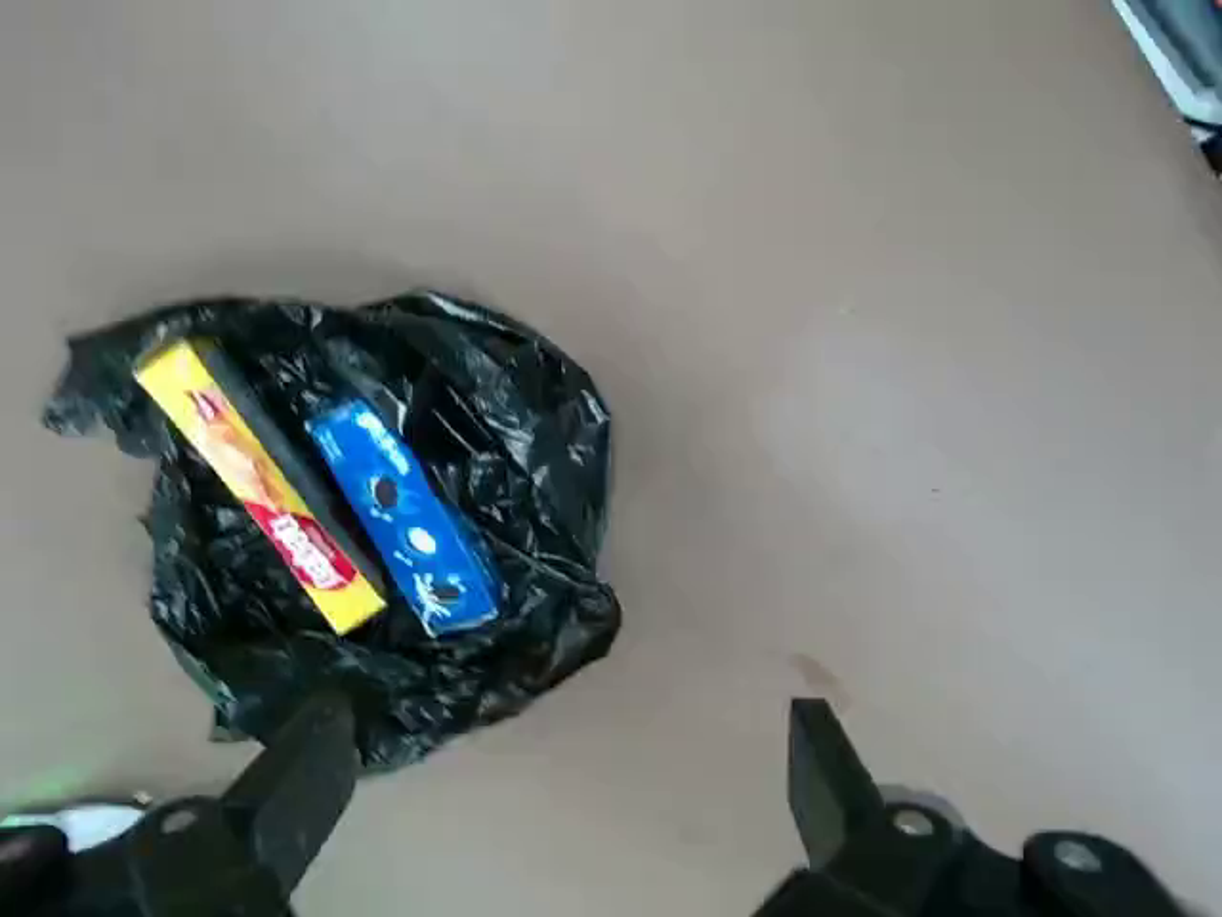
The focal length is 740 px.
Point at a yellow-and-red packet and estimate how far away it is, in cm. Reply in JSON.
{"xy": [176, 377], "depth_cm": 41.8}
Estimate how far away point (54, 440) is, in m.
0.509
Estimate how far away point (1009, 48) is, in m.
0.485
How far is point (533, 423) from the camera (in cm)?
45.3
